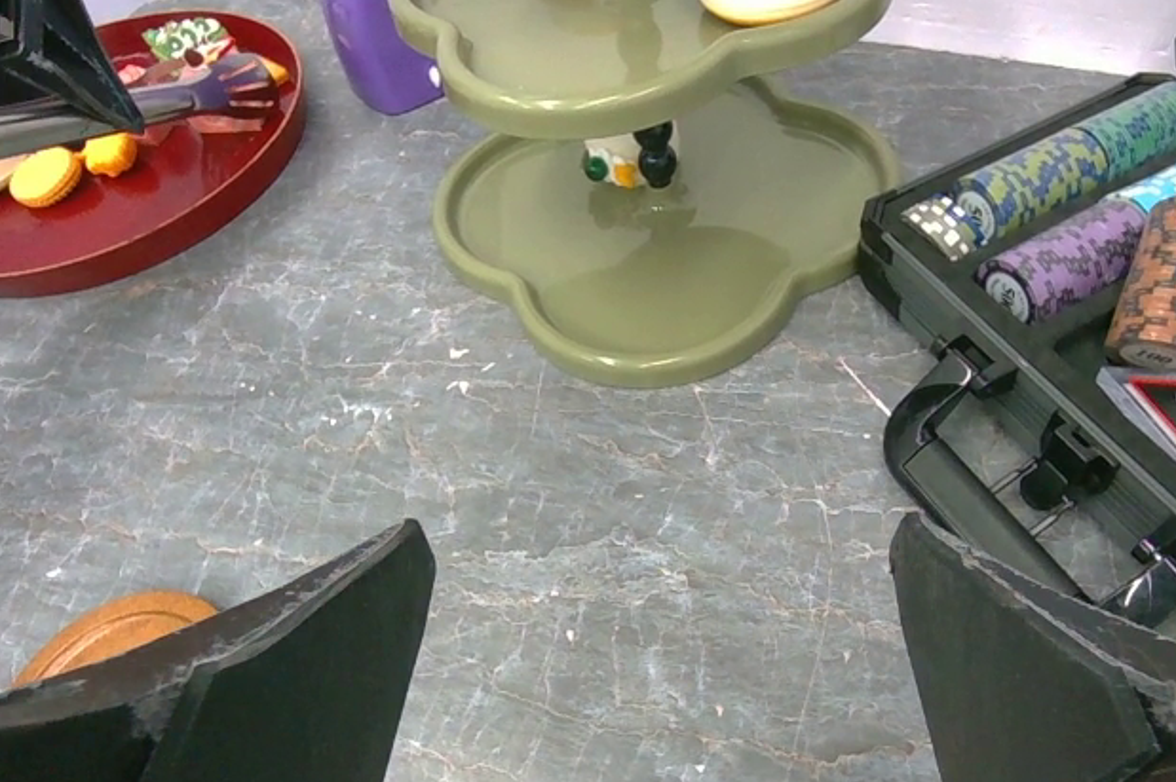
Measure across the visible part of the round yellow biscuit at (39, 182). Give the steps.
Physical size ≈ 4.7 cm
Edges: (20, 202), (70, 152)
Size in pixels = √((70 - 20)² + (202 - 152)²) = 71 px
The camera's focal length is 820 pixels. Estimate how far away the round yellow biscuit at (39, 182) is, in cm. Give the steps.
Depth = focal length × physical size / size in pixels = 820 × 4.7 / 71 = 54.3 cm
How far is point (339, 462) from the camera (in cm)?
42.5
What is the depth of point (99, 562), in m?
0.406
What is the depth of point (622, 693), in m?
0.343
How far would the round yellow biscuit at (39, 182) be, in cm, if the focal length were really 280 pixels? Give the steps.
Depth = focal length × physical size / size in pixels = 280 × 4.7 / 71 = 18.5 cm
